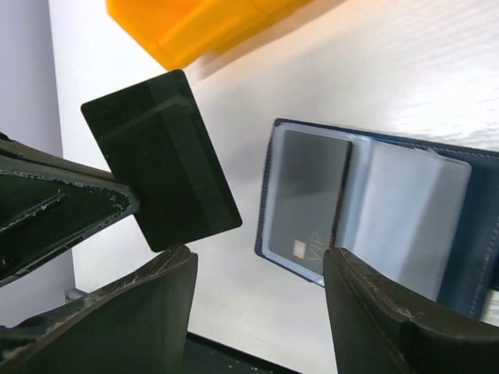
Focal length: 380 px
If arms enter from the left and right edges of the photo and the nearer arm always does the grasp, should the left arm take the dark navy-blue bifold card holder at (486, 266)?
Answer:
no
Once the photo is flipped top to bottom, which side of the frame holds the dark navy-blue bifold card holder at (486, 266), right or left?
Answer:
right
